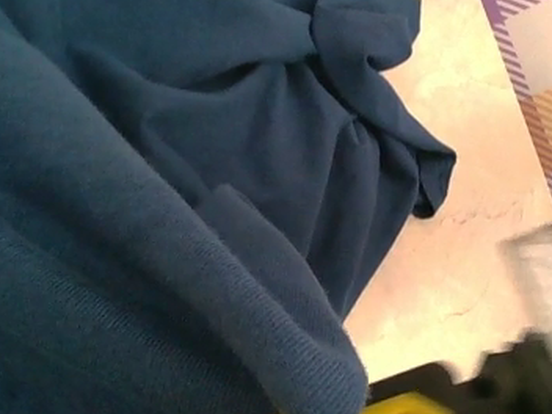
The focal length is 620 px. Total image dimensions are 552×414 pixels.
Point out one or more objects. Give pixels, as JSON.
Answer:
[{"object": "navy cloth", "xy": [54, 152]}]

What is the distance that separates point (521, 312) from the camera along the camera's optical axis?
49.2 centimetres

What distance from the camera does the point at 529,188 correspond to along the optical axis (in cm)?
56.2

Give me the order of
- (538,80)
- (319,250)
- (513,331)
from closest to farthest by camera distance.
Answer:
(319,250)
(513,331)
(538,80)

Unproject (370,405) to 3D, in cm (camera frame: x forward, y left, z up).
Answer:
(15.8, -2.5, -5.2)

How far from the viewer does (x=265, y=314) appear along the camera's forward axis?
87mm

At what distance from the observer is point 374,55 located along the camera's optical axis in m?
0.363

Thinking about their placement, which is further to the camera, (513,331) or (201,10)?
(513,331)

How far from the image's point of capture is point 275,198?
0.296 meters

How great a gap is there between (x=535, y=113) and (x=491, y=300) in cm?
28.6

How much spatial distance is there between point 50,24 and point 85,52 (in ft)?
0.053

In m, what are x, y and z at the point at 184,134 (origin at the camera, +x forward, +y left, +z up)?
(0.268, 0.039, 0.031)

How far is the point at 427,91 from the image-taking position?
1.563 feet

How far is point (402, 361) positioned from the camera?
1.230 feet

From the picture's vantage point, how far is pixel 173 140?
0.865ft

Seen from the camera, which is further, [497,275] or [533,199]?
[533,199]

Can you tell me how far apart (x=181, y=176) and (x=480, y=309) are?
289 millimetres
